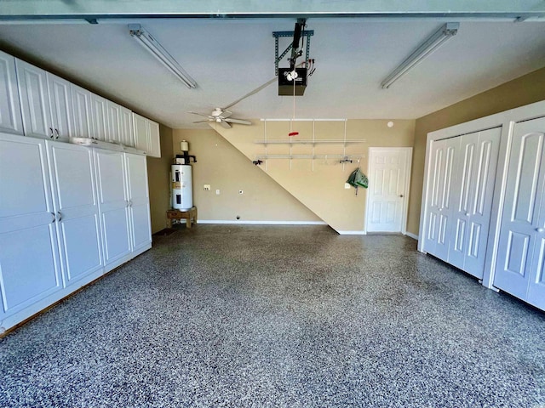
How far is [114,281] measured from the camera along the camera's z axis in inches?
116

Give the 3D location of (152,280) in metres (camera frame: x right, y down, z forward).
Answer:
(-1.67, 1.06, 3.00)

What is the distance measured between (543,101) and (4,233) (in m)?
5.42

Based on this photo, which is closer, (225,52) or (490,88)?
(225,52)

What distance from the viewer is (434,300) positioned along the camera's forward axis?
2525mm

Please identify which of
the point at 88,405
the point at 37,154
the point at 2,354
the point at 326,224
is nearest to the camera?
the point at 88,405

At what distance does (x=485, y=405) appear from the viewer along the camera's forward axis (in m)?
1.36

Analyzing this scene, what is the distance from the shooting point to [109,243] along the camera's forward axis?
3168 mm

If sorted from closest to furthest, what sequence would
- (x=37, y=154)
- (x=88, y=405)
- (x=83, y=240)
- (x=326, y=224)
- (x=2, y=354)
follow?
(x=88, y=405), (x=2, y=354), (x=37, y=154), (x=83, y=240), (x=326, y=224)

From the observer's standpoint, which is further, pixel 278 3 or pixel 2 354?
pixel 2 354

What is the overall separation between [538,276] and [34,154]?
17.7 feet

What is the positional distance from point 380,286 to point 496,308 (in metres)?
1.16

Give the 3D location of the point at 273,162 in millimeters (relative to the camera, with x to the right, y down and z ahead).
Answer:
(31, -995, 5164)

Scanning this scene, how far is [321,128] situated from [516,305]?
165 inches

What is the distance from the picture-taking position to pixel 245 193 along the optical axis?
618 centimetres

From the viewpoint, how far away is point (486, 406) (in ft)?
4.45

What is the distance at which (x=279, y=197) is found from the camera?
6180 millimetres

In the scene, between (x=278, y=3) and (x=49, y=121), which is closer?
(x=278, y=3)

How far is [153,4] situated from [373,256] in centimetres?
424

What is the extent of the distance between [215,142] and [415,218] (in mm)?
5415

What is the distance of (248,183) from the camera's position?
614cm

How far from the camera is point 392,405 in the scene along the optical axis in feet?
4.48

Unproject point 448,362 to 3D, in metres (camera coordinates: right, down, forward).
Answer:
(1.38, 1.25, 1.68)
